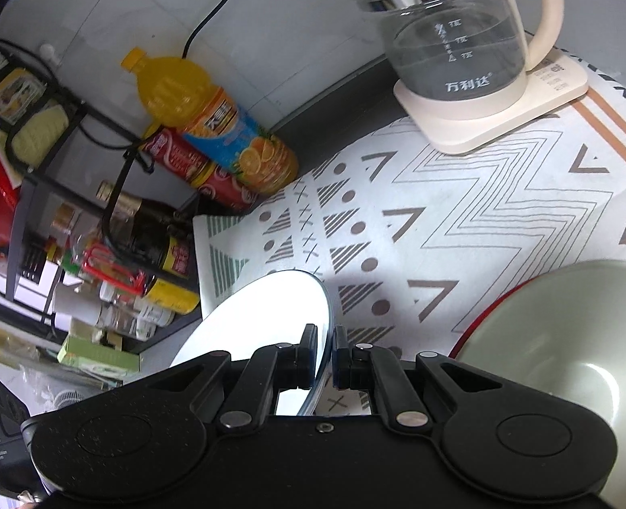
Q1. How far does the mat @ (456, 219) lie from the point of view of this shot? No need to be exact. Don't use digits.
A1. twenty-four centimetres

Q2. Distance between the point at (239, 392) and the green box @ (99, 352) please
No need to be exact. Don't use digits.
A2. fifty-five centimetres

